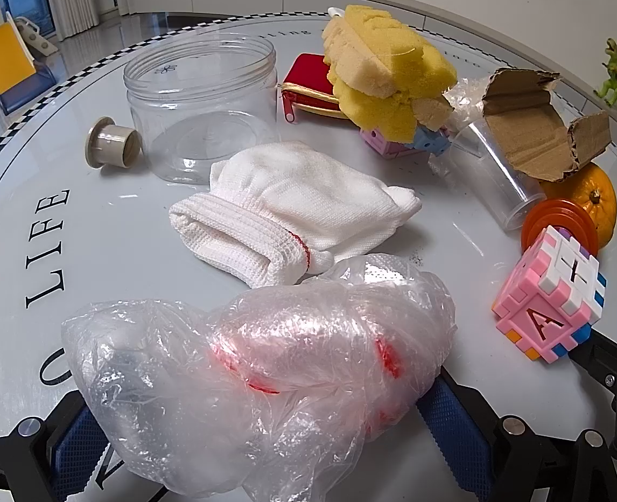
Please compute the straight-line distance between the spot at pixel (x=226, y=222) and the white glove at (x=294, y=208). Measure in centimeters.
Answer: 2.6 cm
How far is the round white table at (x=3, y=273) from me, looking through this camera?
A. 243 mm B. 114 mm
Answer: B
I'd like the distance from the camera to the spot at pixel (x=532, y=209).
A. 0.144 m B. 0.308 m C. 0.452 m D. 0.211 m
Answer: A
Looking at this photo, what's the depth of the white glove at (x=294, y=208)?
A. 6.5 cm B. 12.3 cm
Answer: B
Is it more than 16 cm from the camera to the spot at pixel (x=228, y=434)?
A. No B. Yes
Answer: A
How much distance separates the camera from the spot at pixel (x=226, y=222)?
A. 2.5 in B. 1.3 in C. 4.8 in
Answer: C
